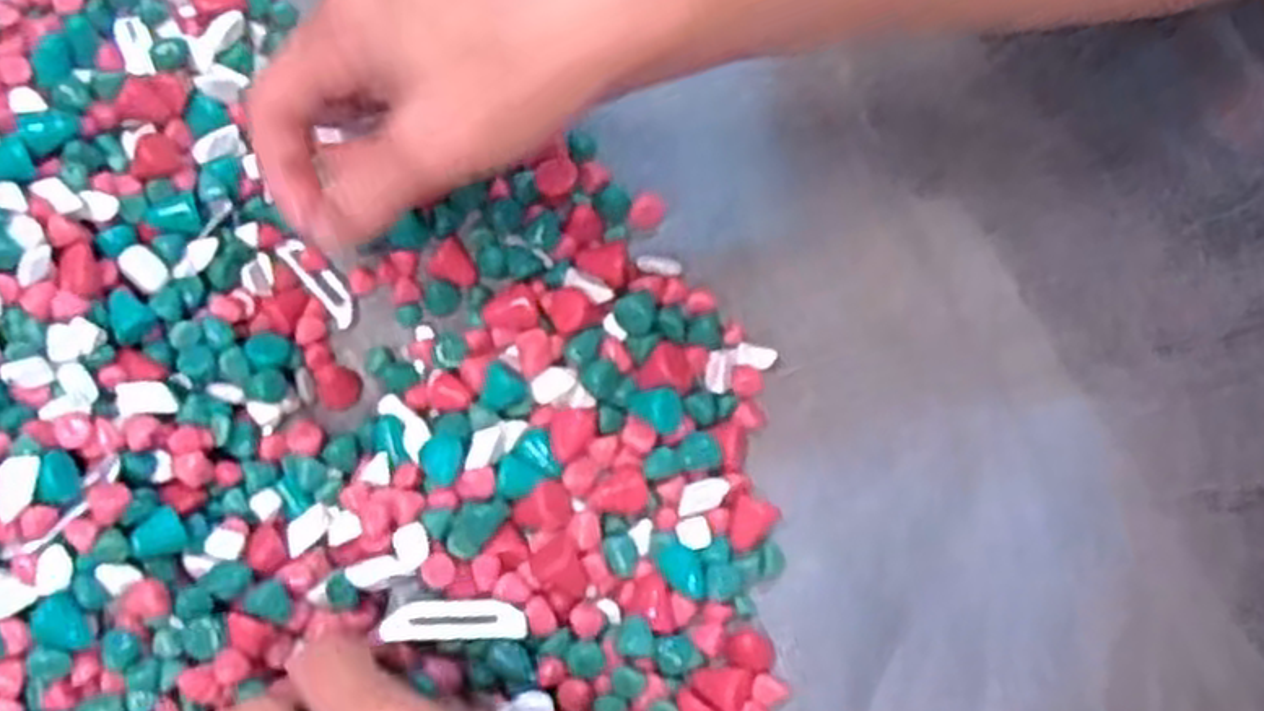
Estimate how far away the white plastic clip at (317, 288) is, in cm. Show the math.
Opposite edges: (286, 241), (353, 322)
Physical size ≈ 3.5 cm
Size in pixels = sqrt((353 - 286)^2 + (322 - 241)^2) = 105 px
Focal length ≈ 1200 px
Distance = focal length * physical size / size in pixels = 1200 * 3.5 / 105 = 40.0 cm
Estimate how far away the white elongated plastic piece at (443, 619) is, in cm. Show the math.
Opposite edges: (381, 622), (526, 619)
Physical size ≈ 4.1 cm
Size in pixels = sqrt((526 - 381)^2 + (622 - 619)^2) = 145 px
Distance = focal length * physical size / size in pixels = 1200 * 4.1 / 145 = 33.9 cm
